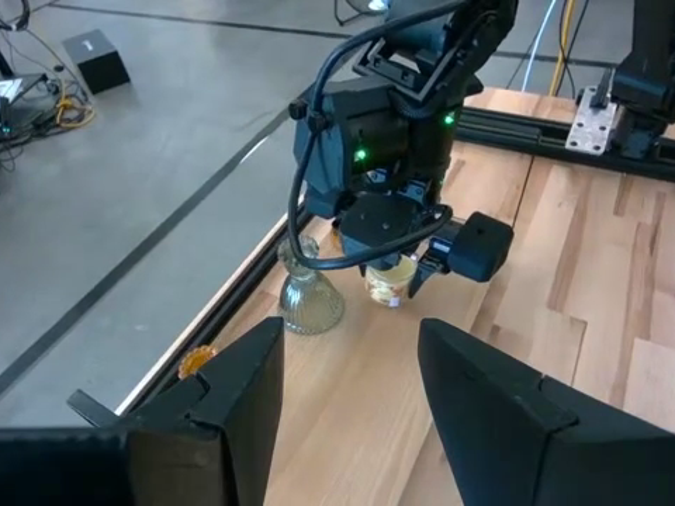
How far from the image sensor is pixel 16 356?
1549mm

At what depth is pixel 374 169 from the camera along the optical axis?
1.114 feet

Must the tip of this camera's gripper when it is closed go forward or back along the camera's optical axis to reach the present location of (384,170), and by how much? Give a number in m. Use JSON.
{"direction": "forward", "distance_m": 0.251}

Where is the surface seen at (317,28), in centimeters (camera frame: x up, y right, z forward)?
(159.1, -15.1, 322.8)

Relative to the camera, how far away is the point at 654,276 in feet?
1.746

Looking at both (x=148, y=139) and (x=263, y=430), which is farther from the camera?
(x=148, y=139)

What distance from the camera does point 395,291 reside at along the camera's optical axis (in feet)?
1.506

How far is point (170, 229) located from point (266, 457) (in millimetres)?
1997

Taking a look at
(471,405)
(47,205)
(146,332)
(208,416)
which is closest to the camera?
(208,416)

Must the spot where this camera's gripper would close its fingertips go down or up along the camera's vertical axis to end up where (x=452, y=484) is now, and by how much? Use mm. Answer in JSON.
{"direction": "down", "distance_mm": 181}

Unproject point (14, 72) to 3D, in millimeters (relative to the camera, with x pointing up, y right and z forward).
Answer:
(1219, -2177, 2927)

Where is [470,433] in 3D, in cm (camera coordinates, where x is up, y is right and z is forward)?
(-3.2, 2.3, 8.1)

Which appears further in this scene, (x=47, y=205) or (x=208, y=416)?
(x=47, y=205)

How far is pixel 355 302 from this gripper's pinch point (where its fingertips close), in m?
0.377

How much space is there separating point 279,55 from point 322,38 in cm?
34.0

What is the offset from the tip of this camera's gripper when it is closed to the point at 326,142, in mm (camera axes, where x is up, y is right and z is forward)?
(98, -12, 211)

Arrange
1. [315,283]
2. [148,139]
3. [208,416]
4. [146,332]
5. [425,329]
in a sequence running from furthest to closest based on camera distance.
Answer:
[148,139] → [146,332] → [315,283] → [425,329] → [208,416]

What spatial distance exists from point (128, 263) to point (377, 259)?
1.694 meters

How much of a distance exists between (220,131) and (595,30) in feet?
7.571

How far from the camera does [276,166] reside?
2168 mm

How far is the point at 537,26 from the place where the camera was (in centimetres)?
293.2

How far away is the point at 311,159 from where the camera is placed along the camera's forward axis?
1.120ft

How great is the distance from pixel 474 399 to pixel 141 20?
448.7 centimetres

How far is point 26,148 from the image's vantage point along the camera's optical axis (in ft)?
8.294

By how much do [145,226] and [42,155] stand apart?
3.438 ft

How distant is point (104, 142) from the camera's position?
248.7 centimetres
